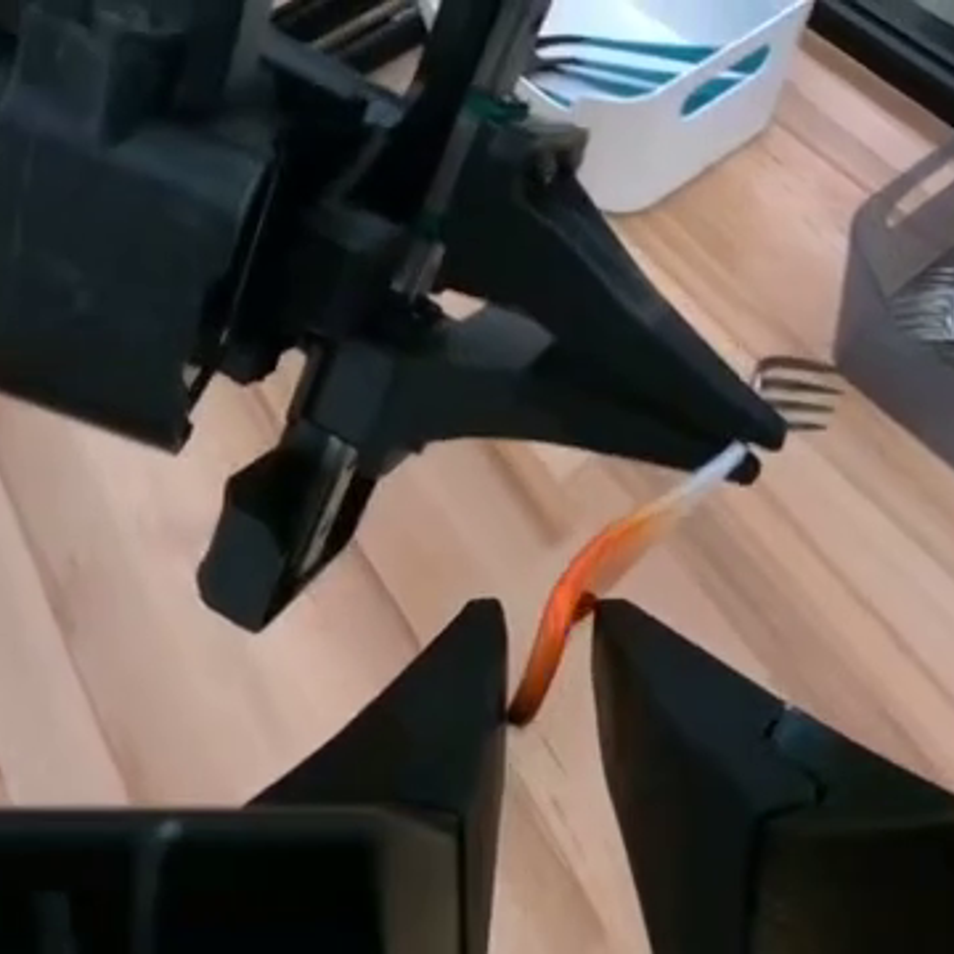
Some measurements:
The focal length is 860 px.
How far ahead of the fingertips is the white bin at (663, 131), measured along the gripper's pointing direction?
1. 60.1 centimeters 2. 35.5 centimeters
2
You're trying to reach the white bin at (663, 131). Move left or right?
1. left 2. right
2
